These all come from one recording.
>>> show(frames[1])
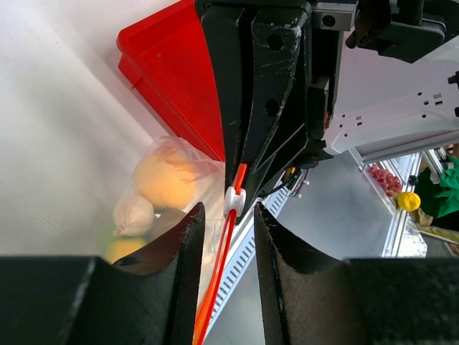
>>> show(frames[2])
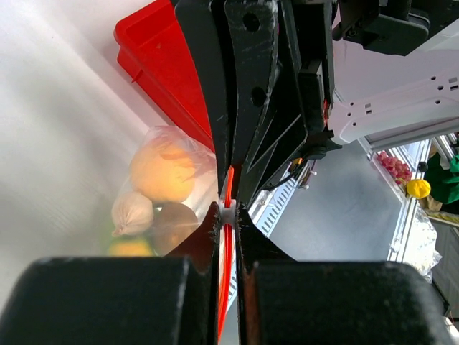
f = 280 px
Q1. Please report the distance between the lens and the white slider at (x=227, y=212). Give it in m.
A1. 0.135m

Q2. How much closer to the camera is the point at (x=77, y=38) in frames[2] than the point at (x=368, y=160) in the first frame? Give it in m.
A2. 0.427m

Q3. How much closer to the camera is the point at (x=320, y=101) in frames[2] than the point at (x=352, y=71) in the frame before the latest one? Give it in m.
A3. 0.522m

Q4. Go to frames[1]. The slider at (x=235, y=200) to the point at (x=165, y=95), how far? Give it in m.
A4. 0.292m

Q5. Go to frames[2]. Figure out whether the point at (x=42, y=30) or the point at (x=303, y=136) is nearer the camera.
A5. the point at (x=303, y=136)

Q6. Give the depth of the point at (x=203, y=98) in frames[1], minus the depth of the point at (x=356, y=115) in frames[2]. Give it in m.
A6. 0.106m

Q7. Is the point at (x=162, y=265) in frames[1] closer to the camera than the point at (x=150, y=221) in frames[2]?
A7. yes

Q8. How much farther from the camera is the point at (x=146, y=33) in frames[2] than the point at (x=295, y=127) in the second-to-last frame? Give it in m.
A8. 0.253m

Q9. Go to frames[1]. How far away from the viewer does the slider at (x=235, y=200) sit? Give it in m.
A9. 0.177m

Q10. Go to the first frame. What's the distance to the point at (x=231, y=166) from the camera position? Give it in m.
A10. 0.179m

